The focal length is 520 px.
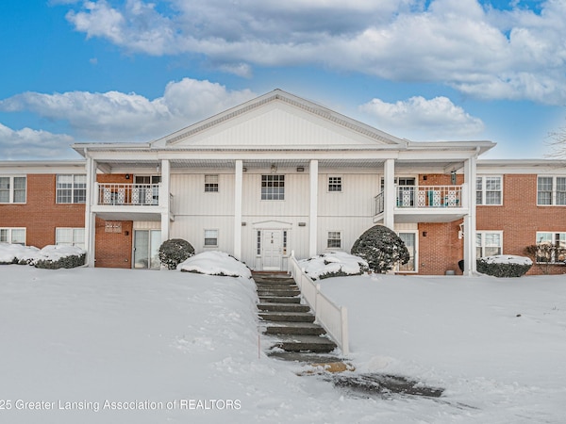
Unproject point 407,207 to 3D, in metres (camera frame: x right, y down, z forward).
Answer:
(5.38, -0.18, 22.56)

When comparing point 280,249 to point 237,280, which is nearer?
point 237,280

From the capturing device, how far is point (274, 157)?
2225 cm

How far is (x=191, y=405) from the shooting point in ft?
21.6

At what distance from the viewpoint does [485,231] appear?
2534cm

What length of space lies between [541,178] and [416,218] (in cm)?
710

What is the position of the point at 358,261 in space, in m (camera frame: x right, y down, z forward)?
(2.94, 1.91, 20.11)

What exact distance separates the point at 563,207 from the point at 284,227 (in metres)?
13.7

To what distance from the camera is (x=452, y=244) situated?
986 inches

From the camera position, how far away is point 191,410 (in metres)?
6.44

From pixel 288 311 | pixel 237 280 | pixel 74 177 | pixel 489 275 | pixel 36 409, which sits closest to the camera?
pixel 36 409

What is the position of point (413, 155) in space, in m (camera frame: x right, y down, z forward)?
(5.64, -2.42, 22.45)

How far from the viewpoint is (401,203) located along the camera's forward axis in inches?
934

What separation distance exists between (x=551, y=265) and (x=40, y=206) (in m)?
25.3

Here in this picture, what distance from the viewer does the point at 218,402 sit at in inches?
267

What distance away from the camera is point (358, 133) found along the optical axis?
22.5 metres

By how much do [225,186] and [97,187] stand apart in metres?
5.81

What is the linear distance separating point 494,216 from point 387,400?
20.0 m

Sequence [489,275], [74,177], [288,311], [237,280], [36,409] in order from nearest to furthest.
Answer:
[36,409], [288,311], [237,280], [489,275], [74,177]

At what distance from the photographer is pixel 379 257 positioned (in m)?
20.8

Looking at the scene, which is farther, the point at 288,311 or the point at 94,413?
the point at 288,311

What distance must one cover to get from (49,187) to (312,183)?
44.4 feet

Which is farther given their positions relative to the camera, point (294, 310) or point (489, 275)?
point (489, 275)
